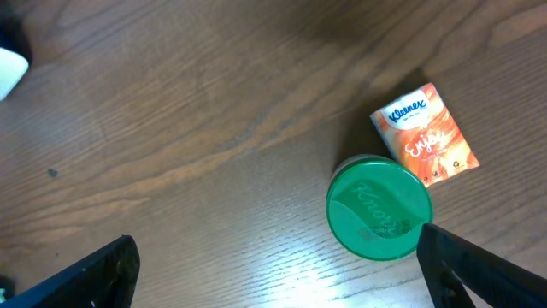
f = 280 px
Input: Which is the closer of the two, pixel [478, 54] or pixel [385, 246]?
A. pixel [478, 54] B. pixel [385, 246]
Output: B
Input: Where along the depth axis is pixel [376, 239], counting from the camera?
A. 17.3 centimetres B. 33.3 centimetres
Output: A
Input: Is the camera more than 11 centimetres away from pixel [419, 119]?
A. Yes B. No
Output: A
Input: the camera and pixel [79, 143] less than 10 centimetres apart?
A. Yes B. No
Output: B
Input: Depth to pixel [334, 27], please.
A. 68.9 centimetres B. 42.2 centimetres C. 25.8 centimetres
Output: C
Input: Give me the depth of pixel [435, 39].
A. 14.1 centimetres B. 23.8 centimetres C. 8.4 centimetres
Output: B
